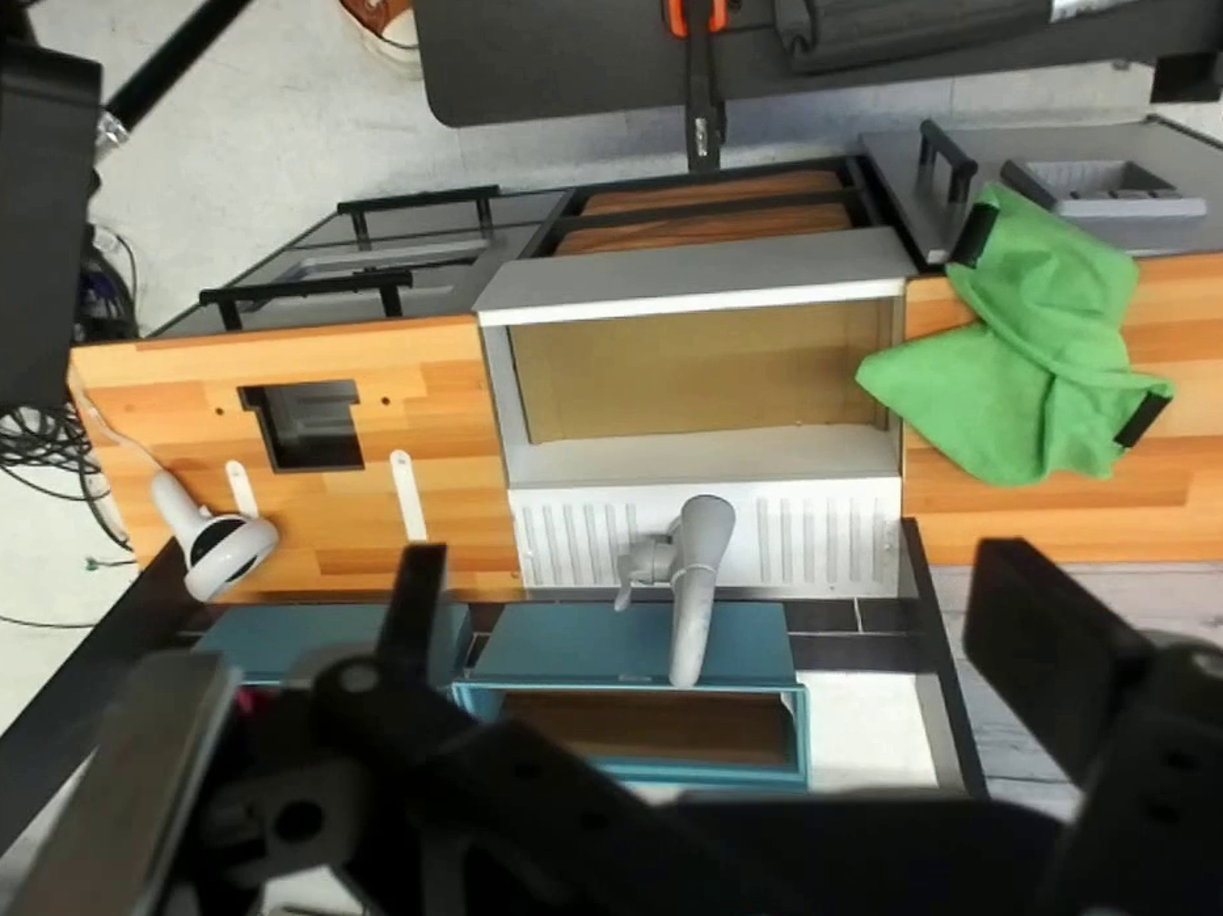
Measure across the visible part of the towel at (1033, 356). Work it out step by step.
Real span: about 18.7 cm
Endpoints: (957, 466), (1110, 247)
Apparent span = sqrt((1110 - 957)^2 + (466 - 247)^2) = 267 px
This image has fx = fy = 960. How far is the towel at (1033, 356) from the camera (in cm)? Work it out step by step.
Distance = focal length * real span / apparent span = 960 * 18.7 / 267 = 67.2 cm
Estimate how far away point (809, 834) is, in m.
0.09
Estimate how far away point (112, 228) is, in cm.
151.0
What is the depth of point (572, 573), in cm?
90.7
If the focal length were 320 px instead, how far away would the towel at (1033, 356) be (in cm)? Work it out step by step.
Distance = focal length * real span / apparent span = 320 * 18.7 / 267 = 22.4 cm
